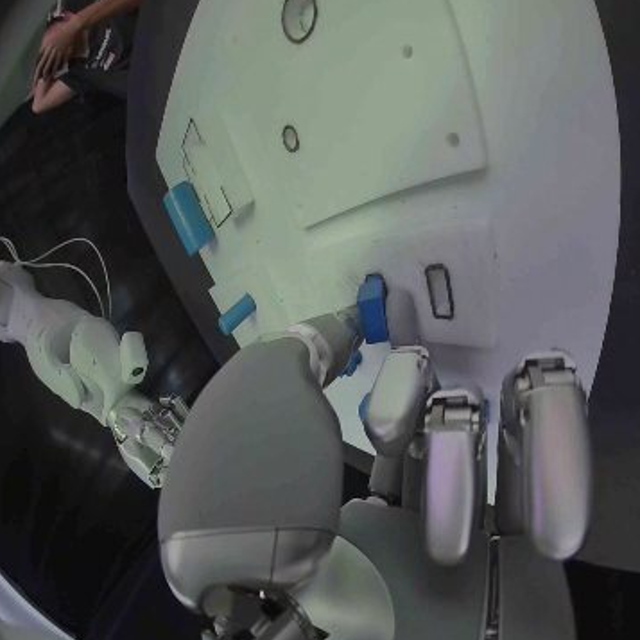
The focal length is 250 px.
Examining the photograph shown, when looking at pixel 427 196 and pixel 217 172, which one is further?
pixel 217 172

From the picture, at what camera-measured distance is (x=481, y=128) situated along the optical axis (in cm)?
6.8

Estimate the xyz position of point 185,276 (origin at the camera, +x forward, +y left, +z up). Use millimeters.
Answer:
(424, 250, 69)

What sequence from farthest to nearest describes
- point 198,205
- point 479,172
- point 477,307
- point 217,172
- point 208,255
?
point 208,255, point 198,205, point 217,172, point 477,307, point 479,172

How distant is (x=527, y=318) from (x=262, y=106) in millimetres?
167

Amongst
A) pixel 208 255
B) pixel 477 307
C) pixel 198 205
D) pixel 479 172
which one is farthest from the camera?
pixel 208 255

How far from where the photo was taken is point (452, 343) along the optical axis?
0.380 feet

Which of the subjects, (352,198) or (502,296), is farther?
(352,198)

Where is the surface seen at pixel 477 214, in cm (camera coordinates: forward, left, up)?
(8.5, -6.3, 3.8)

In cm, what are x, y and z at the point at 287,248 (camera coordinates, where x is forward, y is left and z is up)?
(18.3, 2.5, 4.3)

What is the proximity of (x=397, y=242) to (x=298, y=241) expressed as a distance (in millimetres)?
80

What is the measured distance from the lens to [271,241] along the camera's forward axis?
0.630 ft

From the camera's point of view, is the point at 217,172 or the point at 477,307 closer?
the point at 477,307

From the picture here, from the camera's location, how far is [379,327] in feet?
0.406

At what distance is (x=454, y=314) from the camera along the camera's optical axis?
0.108 meters

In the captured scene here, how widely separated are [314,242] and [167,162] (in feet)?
0.754

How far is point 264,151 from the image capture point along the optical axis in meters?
0.147

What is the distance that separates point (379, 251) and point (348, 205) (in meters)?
0.024

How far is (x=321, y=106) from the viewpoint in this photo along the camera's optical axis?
10.2cm

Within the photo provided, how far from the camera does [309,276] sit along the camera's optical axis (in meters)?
0.179

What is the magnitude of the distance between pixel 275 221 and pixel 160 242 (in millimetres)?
400

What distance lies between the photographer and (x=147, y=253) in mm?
879
